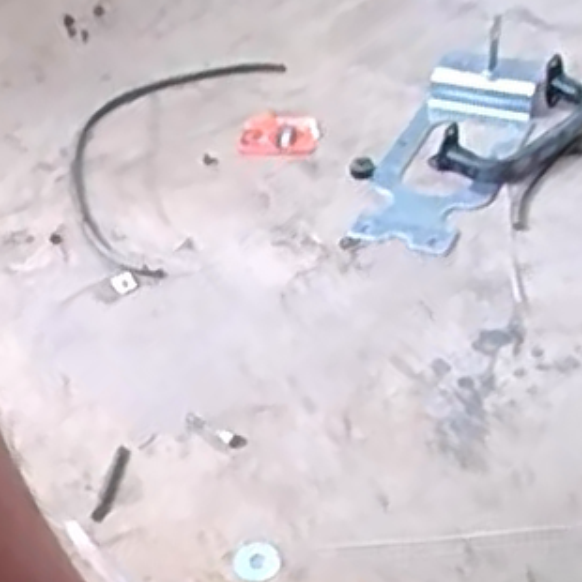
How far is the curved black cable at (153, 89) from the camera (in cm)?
102.9
